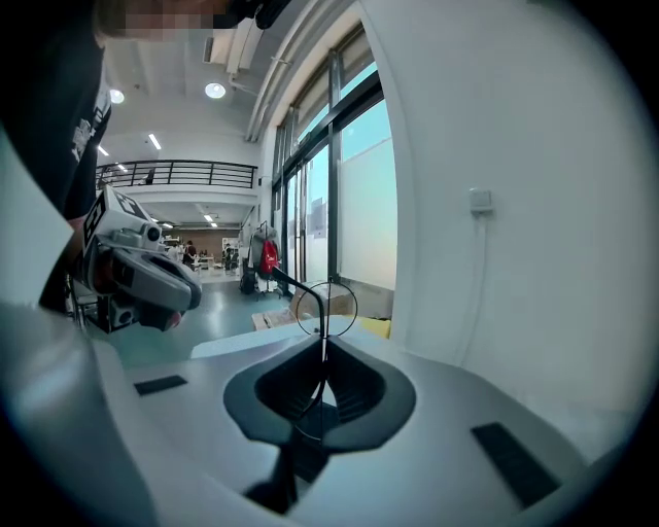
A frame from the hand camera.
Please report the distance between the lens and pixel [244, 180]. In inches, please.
roughly 140.5 inches
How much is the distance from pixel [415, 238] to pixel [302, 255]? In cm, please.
roughly 178.0 centimeters
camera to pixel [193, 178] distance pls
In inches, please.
roughly 106.8 inches
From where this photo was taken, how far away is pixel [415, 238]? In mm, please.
roughly 633 millimeters
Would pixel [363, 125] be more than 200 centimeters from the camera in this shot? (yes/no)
no
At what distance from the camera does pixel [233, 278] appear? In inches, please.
roughly 157.5 inches
